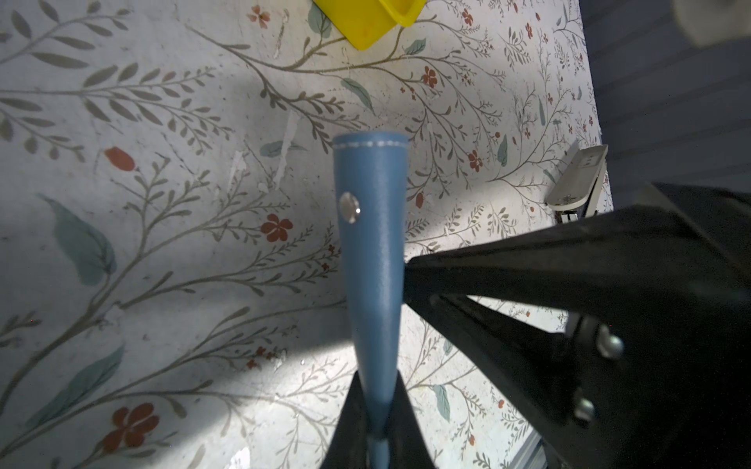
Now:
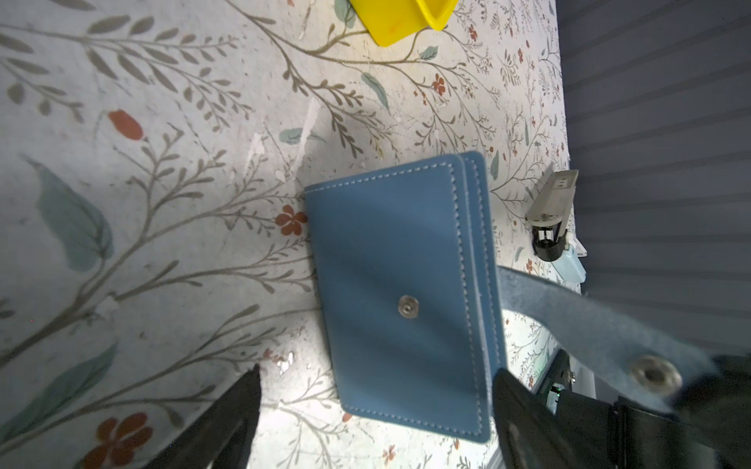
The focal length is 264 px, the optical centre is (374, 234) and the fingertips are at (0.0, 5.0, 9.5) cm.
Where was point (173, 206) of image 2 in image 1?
[165, 225]
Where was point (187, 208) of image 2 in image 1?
[177, 225]
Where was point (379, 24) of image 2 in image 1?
[353, 29]
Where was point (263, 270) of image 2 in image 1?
[252, 275]
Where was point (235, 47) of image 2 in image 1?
[212, 76]
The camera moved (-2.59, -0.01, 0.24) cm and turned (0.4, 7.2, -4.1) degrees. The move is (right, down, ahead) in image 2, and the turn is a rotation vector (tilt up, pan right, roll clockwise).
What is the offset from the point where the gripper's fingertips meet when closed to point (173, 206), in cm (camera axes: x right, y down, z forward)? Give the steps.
Match in image 1: (165, 225)
Lens distortion: small
With the camera's turn undone = (165, 225) rotated by (-0.4, -7.2, 4.1) degrees = (106, 208)
Shift in x = 106 - 173 = -67 px
Pixels from centre = 106 - 374 = -268 px
Depth = (focal length * move right - pixels from centre * move ahead) / shift = (264 * (-2.59) - (-268) * 0.24) / (-67) = (-683.76 - (-64.32)) / (-67) = -619.44 / (-67) = 9.2 cm
Right of the camera = (x - centre x) * depth / focal length = (173 - 374) * 9.2 / 264 = -7.0 cm
Down from the camera = (y - centre y) * depth / focal length = (206 - 234) * 9.2 / 264 = -1.0 cm
Offset = (right, down, depth) - fingertips = (-7.0, -1.0, 9.2) - (0.0, 5.0, 9.5) = (-7.0, -6.0, -0.3) cm
If I closed now, would that point be between the fingertips? no
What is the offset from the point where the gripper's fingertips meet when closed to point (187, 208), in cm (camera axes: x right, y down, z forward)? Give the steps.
Match in image 1: (177, 225)
Lens distortion: small
With the camera's turn undone = (177, 225) rotated by (-0.4, -7.2, 4.1) degrees = (121, 209)
Shift in x = 121 - 187 = -66 px
Pixels from centre = 121 - 374 = -253 px
Depth = (focal length * move right - pixels from centre * move ahead) / shift = (264 * (-2.59) - (-253) * 0.24) / (-66) = (-683.76 - (-60.72)) / (-66) = -623.04 / (-66) = 9.4 cm
Right of the camera = (x - centre x) * depth / focal length = (187 - 374) * 9.4 / 264 = -6.7 cm
Down from the camera = (y - centre y) * depth / focal length = (208 - 234) * 9.4 / 264 = -0.9 cm
Offset = (right, down, depth) - fingertips = (-6.7, -0.9, 9.4) - (0.0, 5.0, 9.5) = (-6.7, -5.9, -0.1) cm
If I closed now, would that point be between the fingertips? no
